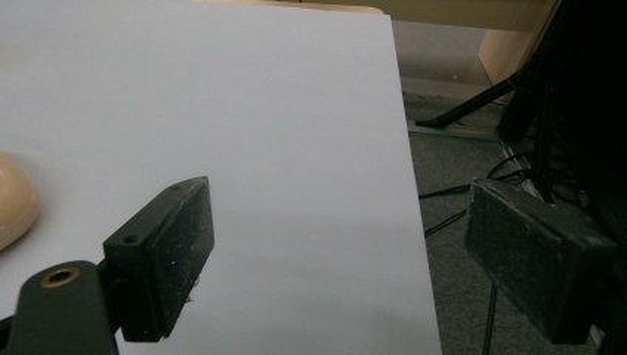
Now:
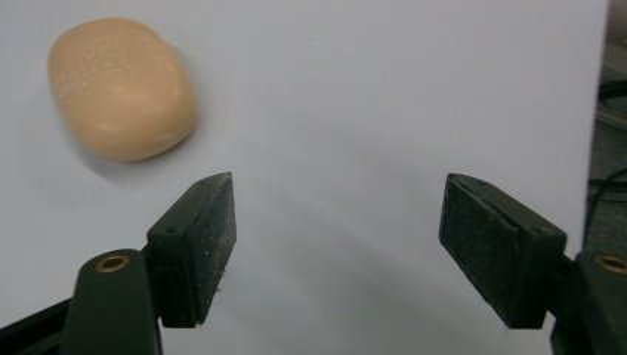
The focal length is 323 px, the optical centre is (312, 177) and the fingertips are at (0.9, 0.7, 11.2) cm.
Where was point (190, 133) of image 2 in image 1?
[33, 227]
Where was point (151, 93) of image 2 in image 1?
out of view
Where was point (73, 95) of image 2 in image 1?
out of view
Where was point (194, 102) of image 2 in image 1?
[32, 191]
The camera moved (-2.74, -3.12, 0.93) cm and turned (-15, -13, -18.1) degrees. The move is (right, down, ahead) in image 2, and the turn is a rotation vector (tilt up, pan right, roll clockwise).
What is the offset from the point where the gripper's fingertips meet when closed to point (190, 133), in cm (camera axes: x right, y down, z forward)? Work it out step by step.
Match in image 1: (33, 227)
Lens distortion: small
Without the rotation = (33, 227) rotated by (15, 13, 18.1) degrees = (147, 74)
Shift in y = 74 - 133 = -59 px
Pixels from centre = 74 - 177 = -103 px
Depth = (focal length * move down - pixels from centre * move ahead) / shift = (323 * (-3.12) - (-103) * 0.93) / (-59) = (-1007.76 - (-95.79)) / (-59) = -911.97 / (-59) = 15.5 cm
Right of the camera = (x - centre x) * depth / focal length = (190 - 312) * 15.5 / 323 = -5.9 cm
Down from the camera = (y - centre y) * depth / focal length = (133 - 177) * 15.5 / 323 = -2.1 cm
From the fingertips = (right, down, depth) - fingertips = (-5.9, -2.1, 15.5) - (0.9, 0.7, 11.2) = (-6.8, -2.8, 4.3) cm
Is that point where the fingertips would close? no
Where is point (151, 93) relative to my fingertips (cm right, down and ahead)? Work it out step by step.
Match in image 1: out of view, so can't triangulate
Estimated depth ~ 13.9 cm
Right of the camera = (x - centre x) * depth / focal length = (151 - 312) * 13.9 / 323 = -6.9 cm
Down from the camera = (y - centre y) * depth / focal length = (93 - 177) * 13.9 / 323 = -3.6 cm
From the fingertips = (right, down, depth) - fingertips = (-6.9, -3.6, 13.9) - (0.9, 0.7, 11.2) = (-7.8, -4.3, 2.7) cm
Is that point where the fingertips would close? no
